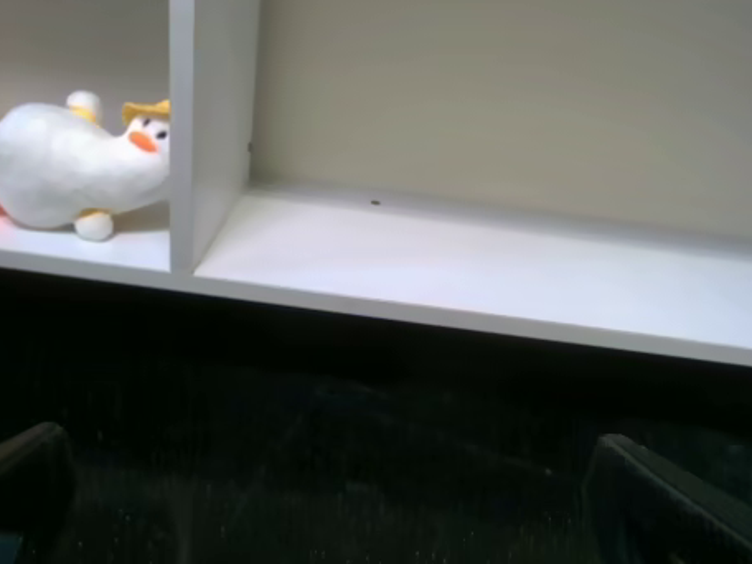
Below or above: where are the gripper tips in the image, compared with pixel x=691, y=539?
above

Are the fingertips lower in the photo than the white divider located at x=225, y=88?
yes

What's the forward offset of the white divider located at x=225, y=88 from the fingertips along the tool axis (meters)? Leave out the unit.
0.274

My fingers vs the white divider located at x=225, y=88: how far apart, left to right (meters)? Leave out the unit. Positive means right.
-0.086

